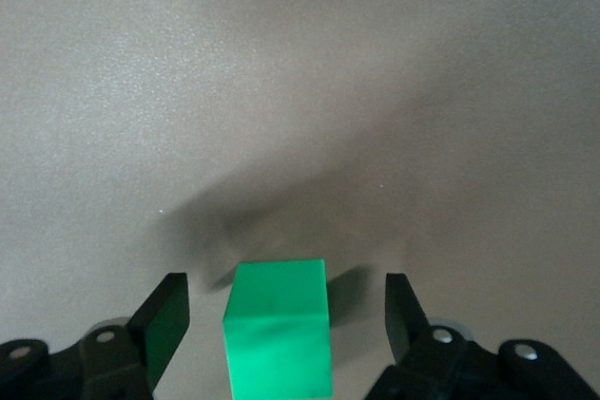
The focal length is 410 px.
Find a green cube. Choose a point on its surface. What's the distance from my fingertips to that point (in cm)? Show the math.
Where the fingertips would meet: pixel (286, 305), depth ≈ 16.4 cm
Green cube: pixel (277, 320), depth ≈ 13.2 cm
Forward = object depth − fingertip depth = 13.2 − 16.4 = -3.2 cm
Right of the fingertips ≈ -0.1 cm
Down from the fingertips ≈ -0.7 cm
Distance = √(forward² + right² + down²) = √((-3.2)² + (-0.1)² + (-0.7)²) = 3.3 cm
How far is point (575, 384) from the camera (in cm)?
9.0
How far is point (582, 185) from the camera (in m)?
0.153
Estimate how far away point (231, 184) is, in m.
0.153
